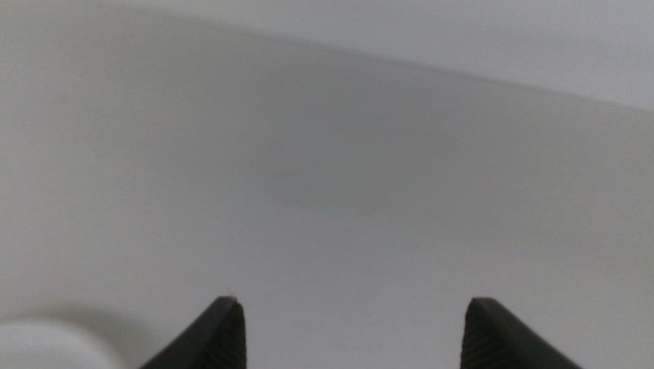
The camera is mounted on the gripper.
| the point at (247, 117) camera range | 566 mm |
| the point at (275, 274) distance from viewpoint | 471 mm |
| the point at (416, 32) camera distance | 575 mm |
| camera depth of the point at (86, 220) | 492 mm |
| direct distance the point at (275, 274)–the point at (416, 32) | 291 mm |
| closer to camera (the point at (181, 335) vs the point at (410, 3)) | the point at (181, 335) |
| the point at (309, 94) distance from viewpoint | 587 mm |
